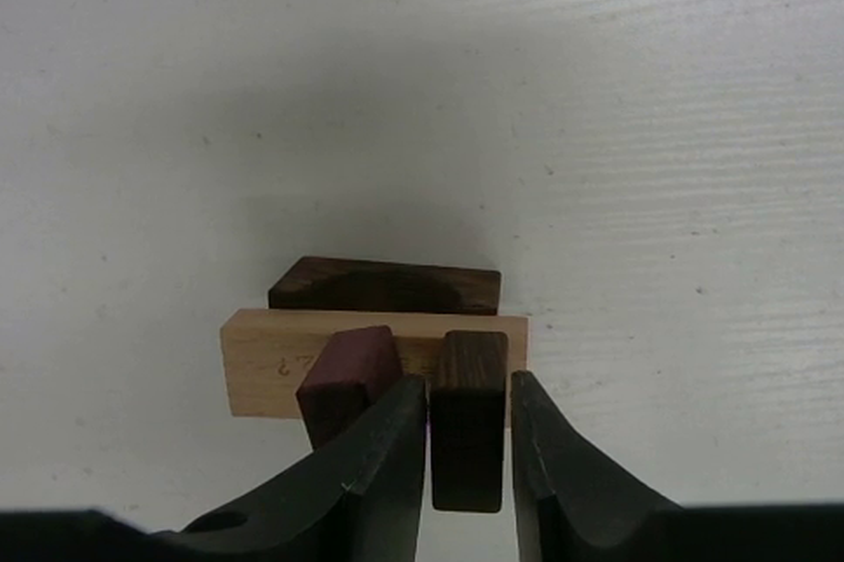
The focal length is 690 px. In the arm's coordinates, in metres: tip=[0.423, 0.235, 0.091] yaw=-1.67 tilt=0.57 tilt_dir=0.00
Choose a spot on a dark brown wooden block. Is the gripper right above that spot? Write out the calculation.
Dark brown wooden block: pixel (471, 381)
Spot straight below the gripper: (467, 387)
Offset right in the image ~ 0.002 m
Offset up in the image ~ 0.006 m
Image right, in the arm's axes = (cos(yaw), sin(yaw)) = (cos(-1.67), sin(-1.67)) = (-0.099, -0.995)
Image up, in the arm's axes = (-sin(yaw), cos(yaw)) = (0.995, -0.099)
Move = offset right * image right + offset up * image up = 0.002 * (-0.099, -0.995) + 0.006 * (0.995, -0.099) = (0.006, -0.003) m
Target = tip + move = (0.423, 0.235) + (0.006, -0.003) = (0.429, 0.232) m
Length of the move = sqrt(0.006**2 + (-0.003)**2) = 0.007 m
Lined up (within 0.02 m)? 0.007 < 0.02, so yes
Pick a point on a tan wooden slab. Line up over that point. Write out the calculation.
Tan wooden slab: pixel (269, 346)
Spot straight below the gripper: (467, 387)
Offset right in the image ~ -0.050 m
Offset up in the image ~ 0.003 m
Image right, in the arm's axes = (cos(yaw), sin(yaw)) = (cos(-1.67), sin(-1.67)) = (-0.099, -0.995)
Image up, in the arm's axes = (-sin(yaw), cos(yaw)) = (0.995, -0.099)
Move = offset right * image right + offset up * image up = -0.050 * (-0.099, -0.995) + 0.003 * (0.995, -0.099) = (0.008, 0.049) m
Target = tip + move = (0.423, 0.235) + (0.008, 0.049) = (0.431, 0.284) m
Length of the move = sqrt(0.008**2 + 0.049**2) = 0.050 m
Lined up before moving (within 0.02 m)? 0.050 >= 0.02, so no
